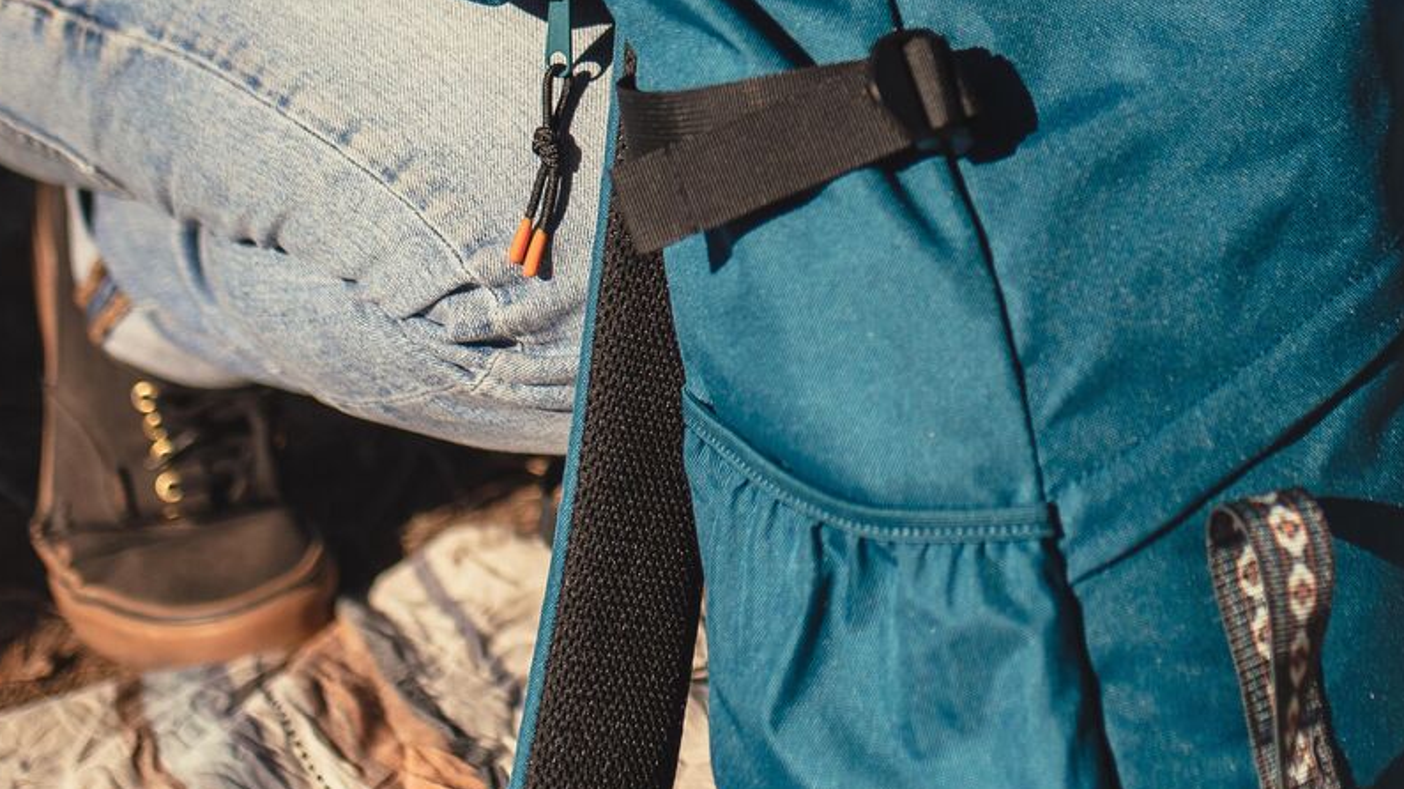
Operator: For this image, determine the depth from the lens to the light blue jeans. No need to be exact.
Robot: 113 cm
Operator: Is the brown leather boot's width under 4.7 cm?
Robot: no
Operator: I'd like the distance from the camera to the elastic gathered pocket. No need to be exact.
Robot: 93 cm
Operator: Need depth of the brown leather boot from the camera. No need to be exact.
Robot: 131 cm
